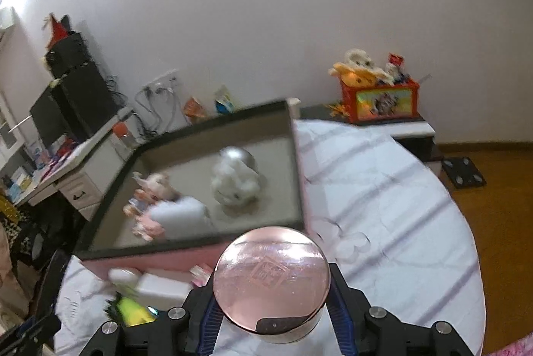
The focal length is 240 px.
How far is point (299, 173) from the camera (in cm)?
19.7
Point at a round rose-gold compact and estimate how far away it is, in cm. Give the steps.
Location: (272, 280)
Edge pixels: (221, 310), (320, 250)
Size in the image = sqrt((320 - 221)**2 + (310 - 250)**2) = 116 px
True size ~ 4.5 cm
Depth = focal length * true size / size in the image = 240 * 4.5 / 116 = 9.3 cm
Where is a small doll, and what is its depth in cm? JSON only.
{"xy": [149, 192], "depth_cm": 27.2}
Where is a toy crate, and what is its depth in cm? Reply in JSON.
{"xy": [379, 100], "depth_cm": 82.4}
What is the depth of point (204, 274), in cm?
17.8
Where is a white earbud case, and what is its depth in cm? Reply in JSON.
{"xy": [125, 276], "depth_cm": 19.6}
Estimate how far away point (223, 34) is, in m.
0.847
